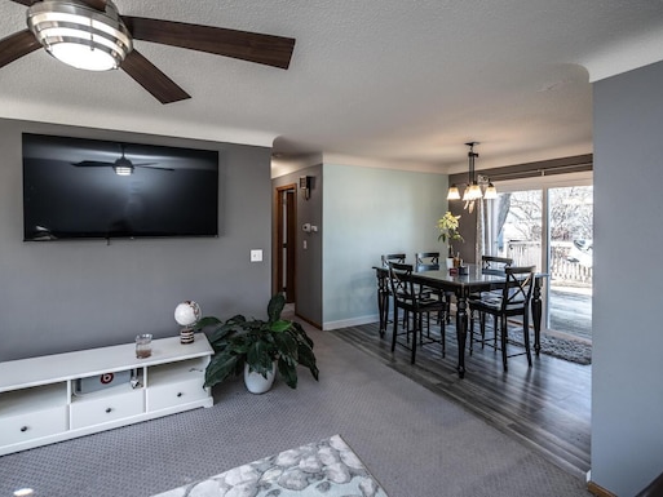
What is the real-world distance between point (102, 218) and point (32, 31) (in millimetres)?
1922

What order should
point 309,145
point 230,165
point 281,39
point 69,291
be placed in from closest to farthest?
1. point 281,39
2. point 69,291
3. point 230,165
4. point 309,145

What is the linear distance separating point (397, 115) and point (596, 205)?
1.61 meters

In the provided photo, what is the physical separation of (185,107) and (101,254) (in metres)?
1.39

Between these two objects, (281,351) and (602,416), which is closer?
(602,416)

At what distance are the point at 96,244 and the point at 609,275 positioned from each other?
138 inches

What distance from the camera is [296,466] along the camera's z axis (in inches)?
81.7

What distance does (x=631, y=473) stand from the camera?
1.84 meters

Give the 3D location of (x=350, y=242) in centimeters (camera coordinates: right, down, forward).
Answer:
(26, -9, 490)

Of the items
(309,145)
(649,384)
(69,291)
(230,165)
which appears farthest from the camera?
(309,145)

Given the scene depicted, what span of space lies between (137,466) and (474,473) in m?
1.98

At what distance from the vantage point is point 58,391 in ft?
7.97

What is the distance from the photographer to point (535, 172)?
15.4 feet

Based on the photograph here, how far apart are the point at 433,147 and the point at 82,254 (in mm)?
3766

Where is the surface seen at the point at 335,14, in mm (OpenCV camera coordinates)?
(14, -1009, 1524)

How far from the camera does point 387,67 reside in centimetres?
204

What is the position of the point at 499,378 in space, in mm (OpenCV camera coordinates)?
(1548, 1207, 3328)

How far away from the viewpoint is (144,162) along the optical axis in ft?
9.50

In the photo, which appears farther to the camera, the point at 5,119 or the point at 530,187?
the point at 530,187

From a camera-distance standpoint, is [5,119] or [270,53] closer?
[270,53]

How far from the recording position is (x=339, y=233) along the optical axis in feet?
15.7

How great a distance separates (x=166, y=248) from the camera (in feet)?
10.2

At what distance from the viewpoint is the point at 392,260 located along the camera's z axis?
4.96 m
